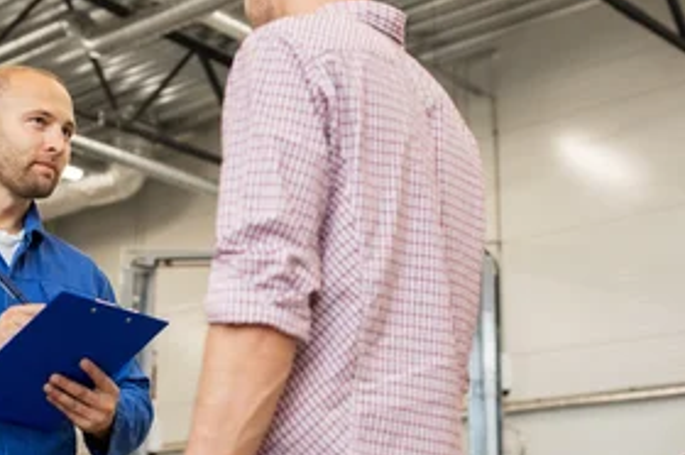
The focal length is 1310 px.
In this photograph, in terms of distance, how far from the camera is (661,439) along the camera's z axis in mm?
9437

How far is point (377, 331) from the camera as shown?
4.48 feet

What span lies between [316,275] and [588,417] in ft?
29.2

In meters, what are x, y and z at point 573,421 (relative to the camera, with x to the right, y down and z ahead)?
(1.74, 1.47, 9.99)

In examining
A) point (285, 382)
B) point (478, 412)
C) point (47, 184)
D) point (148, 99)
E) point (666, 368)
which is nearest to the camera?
point (285, 382)

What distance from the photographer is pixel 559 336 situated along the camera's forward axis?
33.7 feet

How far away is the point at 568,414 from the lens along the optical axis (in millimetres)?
10040

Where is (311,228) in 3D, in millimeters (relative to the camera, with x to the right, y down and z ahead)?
(-31, 1, 1343)

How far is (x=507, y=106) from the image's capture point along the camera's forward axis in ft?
36.4

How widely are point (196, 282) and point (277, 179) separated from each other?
1175 cm

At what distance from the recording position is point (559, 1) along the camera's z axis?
10600 millimetres

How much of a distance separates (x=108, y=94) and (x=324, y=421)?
993 centimetres

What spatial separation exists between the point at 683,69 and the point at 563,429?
2854 mm

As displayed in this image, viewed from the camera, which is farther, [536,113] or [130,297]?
[536,113]

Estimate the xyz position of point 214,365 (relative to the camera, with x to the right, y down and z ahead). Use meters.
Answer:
(-0.13, 0.14, 1.28)

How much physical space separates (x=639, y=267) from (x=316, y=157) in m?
8.81

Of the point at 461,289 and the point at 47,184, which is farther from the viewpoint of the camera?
the point at 47,184

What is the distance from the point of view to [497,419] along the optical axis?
20.3 ft

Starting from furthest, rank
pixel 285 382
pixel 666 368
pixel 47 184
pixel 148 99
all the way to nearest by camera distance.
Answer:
pixel 148 99, pixel 666 368, pixel 47 184, pixel 285 382

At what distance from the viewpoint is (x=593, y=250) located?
33.5ft

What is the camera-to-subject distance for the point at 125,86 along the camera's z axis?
12251 mm

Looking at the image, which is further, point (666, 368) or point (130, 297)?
point (666, 368)

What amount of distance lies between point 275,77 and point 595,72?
9.42 m
